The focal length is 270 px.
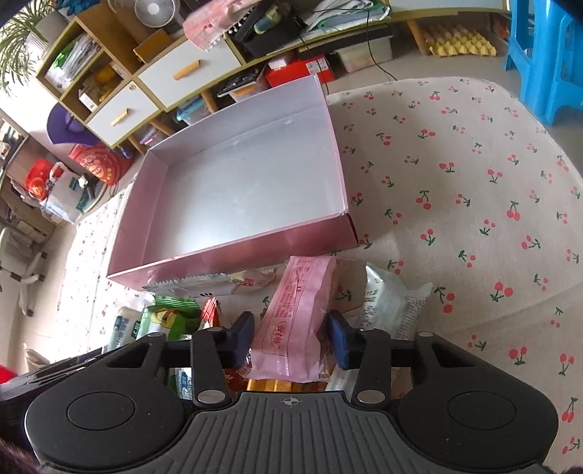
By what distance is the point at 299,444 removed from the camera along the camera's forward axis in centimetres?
4.2

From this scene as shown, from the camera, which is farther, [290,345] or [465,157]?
[465,157]

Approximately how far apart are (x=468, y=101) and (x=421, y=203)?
15.2 cm

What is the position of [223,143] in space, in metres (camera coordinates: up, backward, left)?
(0.139, -0.325, 0.089)

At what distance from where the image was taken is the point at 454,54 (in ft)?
2.182

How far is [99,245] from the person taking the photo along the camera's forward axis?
1.223 ft

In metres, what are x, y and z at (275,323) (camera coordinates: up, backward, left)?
(-0.035, -0.128, 0.008)

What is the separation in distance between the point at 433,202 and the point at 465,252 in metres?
0.047

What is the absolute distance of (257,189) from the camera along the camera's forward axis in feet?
0.871

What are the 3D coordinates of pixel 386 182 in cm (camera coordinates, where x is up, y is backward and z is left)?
(5.7, -21.0, -7.8)

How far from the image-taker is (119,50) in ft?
2.129

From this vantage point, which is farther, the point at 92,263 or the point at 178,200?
the point at 92,263

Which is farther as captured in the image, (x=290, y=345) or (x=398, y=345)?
(x=290, y=345)

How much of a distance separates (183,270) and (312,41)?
0.856 meters

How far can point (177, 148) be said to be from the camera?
328 mm

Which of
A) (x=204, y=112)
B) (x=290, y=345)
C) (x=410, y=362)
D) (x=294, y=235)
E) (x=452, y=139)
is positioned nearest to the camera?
(x=410, y=362)

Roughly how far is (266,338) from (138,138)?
1.315 metres

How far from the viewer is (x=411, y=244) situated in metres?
0.180

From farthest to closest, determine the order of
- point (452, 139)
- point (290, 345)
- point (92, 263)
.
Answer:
point (92, 263) → point (452, 139) → point (290, 345)

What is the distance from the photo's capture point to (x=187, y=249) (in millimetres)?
267

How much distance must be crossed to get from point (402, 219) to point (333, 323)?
0.116 metres

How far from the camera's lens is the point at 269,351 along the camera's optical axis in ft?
0.386

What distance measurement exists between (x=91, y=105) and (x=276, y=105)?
111.4cm
